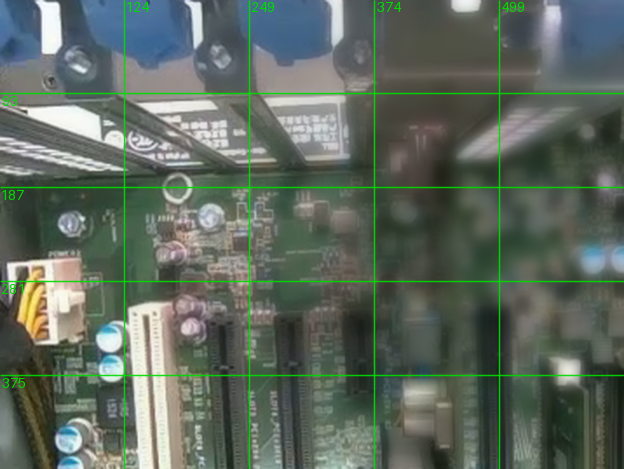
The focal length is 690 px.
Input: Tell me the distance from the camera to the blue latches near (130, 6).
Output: 9.1 cm.
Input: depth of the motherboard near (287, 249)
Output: 21.2 cm.
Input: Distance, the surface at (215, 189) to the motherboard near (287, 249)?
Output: 2.8 cm.
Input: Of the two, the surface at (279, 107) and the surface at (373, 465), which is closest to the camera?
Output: The surface at (279, 107).
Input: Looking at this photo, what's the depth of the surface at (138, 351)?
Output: 20.3 cm.
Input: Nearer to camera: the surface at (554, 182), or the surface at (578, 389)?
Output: The surface at (578, 389).
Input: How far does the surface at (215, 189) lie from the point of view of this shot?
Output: 21.4 cm.
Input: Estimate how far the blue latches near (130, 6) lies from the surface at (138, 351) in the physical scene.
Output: 13.1 cm.
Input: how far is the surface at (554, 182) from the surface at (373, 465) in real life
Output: 10.5 cm.
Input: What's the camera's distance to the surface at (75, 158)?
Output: 16.7 cm.
